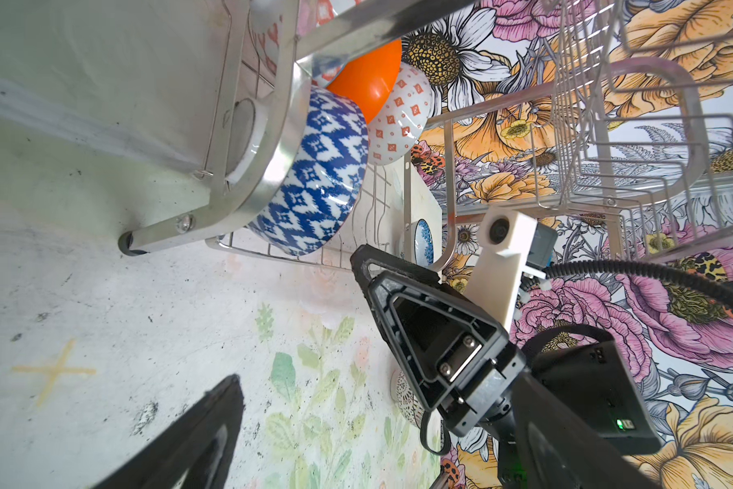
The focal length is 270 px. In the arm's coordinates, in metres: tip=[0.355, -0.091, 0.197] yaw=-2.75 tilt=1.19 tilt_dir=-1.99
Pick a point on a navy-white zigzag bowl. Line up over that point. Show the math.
Navy-white zigzag bowl: pixel (308, 209)
Going straight down, the gripper lands at: (127, 352)
Error right in the picture ≈ 0.025 m
Error up in the picture ≈ 0.079 m
Picture right, in the arm's axes = (cos(yaw), sin(yaw)) = (cos(-2.75), sin(-2.75)) = (-0.924, -0.382)
Picture up, in the arm's axes = (-sin(yaw), cos(yaw)) = (0.382, -0.924)
Move = error right × picture right + error up × picture up = 0.025 × (-0.924, -0.382) + 0.079 × (0.382, -0.924) = (0.007, -0.083) m
Target = tip + move = (0.355, -0.091) + (0.007, -0.083) = (0.362, -0.174) m
Distance to move = √(0.007² + (-0.083)²) = 0.083 m
Lined up already (within 0.02 m)? 0.083 ≥ 0.02, so no
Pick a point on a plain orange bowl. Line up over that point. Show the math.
Plain orange bowl: pixel (365, 80)
Going straight down, the gripper lands at: (127, 352)
Error right in the picture ≈ 0.086 m
Error up in the picture ≈ 0.209 m
Picture right, in the arm's axes = (cos(yaw), sin(yaw)) = (cos(-2.75), sin(-2.75)) = (-0.924, -0.382)
Picture up, in the arm's axes = (-sin(yaw), cos(yaw)) = (0.382, -0.924)
Move = error right × picture right + error up × picture up = 0.086 × (-0.924, -0.382) + 0.209 × (0.382, -0.924) = (0.000, -0.226) m
Target = tip + move = (0.355, -0.091) + (0.000, -0.226) = (0.355, -0.317) m
Distance to move = √(0.000² + (-0.226)²) = 0.226 m
Lined up already (within 0.02 m)? 0.226 ≥ 0.02, so no
